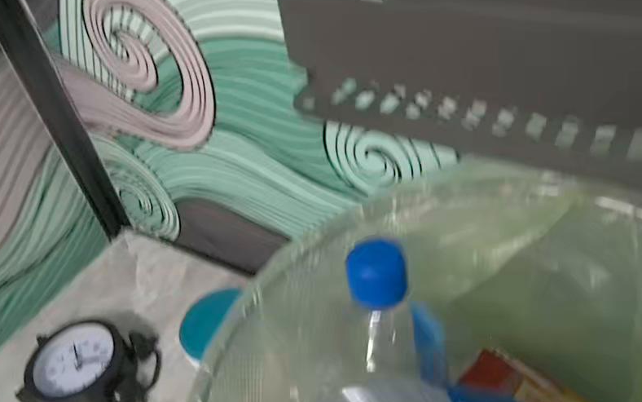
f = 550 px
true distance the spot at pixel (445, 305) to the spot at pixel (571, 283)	7.0 cm
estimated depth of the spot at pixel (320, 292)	28.5 cm
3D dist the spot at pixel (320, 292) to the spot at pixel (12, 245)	58.2 cm
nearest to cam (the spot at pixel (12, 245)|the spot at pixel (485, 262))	The spot at pixel (485, 262)
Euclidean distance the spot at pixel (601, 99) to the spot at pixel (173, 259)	61.5 cm
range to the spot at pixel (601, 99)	19.9 cm
